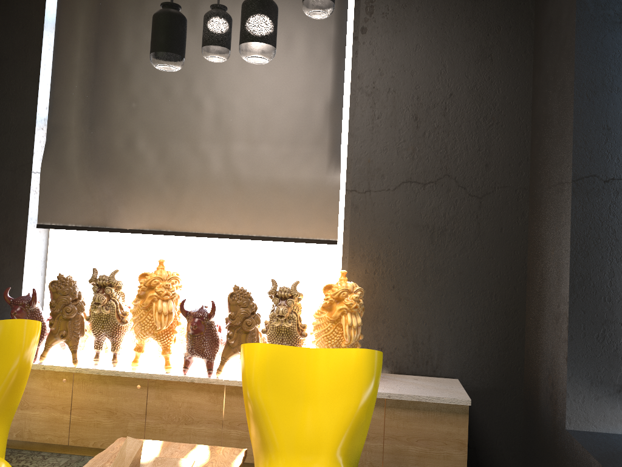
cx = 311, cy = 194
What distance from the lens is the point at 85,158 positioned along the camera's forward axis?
12.8ft

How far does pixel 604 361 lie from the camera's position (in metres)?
2.61

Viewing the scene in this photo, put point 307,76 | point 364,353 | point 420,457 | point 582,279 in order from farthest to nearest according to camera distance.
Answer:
point 307,76, point 420,457, point 582,279, point 364,353

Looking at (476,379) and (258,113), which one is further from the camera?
(258,113)

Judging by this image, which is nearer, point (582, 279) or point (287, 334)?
point (582, 279)

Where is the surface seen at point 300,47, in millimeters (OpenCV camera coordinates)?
(-71, -1037, 3784)

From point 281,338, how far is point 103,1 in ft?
9.00

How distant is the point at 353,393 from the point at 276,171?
1.80m

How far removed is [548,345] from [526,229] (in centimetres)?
75

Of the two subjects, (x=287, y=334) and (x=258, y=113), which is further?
(x=258, y=113)

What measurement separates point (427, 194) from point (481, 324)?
0.87 m

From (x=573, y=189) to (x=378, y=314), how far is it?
4.54ft

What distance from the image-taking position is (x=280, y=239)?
3.71m

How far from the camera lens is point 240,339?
9.96 ft

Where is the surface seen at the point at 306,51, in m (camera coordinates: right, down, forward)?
(-0.03, -1.01, 3.78)

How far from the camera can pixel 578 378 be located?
262 cm

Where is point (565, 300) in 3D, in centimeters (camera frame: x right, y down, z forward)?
(127, 53, 269)

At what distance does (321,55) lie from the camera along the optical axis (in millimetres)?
3767

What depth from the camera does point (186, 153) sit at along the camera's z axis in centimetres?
381

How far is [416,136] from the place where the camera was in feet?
11.3

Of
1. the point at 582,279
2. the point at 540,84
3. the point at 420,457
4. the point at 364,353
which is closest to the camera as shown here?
the point at 364,353

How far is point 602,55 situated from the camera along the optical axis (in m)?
2.71

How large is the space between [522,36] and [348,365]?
7.77 ft
